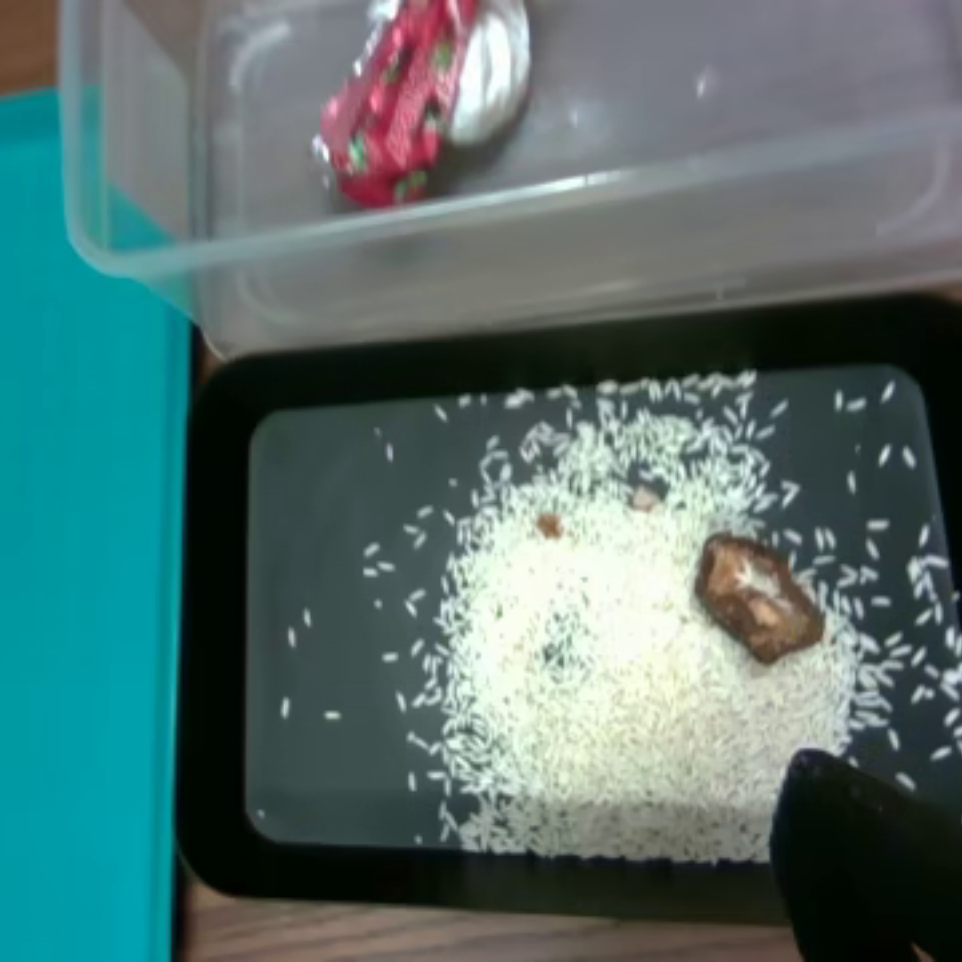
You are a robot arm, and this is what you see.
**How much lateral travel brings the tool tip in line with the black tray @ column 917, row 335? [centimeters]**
right 19 centimeters

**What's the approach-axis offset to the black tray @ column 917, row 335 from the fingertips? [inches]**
8 inches

